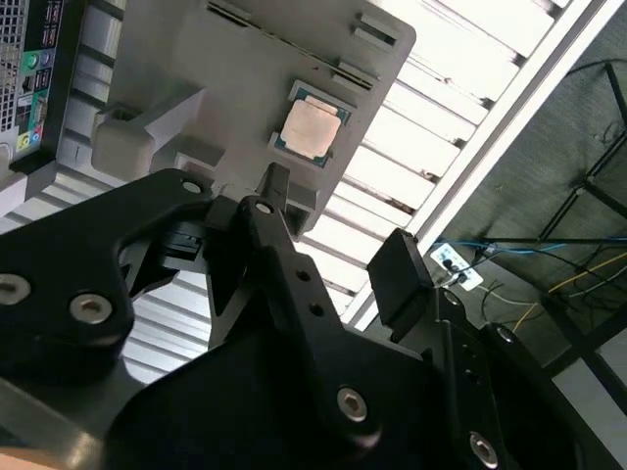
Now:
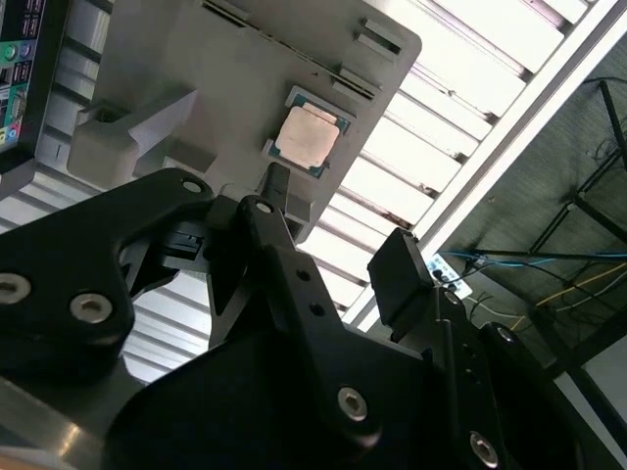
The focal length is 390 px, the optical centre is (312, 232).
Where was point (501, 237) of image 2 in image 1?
[510, 225]
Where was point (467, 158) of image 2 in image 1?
[465, 142]
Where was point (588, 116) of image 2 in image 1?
[594, 99]
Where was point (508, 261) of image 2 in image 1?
[519, 249]
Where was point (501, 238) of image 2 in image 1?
[510, 226]
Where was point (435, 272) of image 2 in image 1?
[445, 262]
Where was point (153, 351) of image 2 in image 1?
[171, 341]
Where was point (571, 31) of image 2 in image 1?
[561, 15]
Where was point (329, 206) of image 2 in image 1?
[334, 194]
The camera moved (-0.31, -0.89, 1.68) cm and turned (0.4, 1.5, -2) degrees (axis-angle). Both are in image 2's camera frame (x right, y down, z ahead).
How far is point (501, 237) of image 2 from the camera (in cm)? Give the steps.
In image 1: (510, 225)
Lens distortion: small
Corrected for the turn = (510, 225) rotated by (-0.4, -1.5, 2) degrees = (497, 234)
Shift in x = 497 - 501 = -4 px, too small to triangulate
Depth ≈ 133.4 cm
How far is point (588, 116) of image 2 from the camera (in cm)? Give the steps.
In image 1: (594, 99)
Lens distortion: small
Corrected for the turn = (594, 99) rotated by (-0.4, -1.5, 2) degrees = (582, 114)
Shift in x = 582 - 588 = -6 px, too small to triangulate
Depth ≈ 113.1 cm
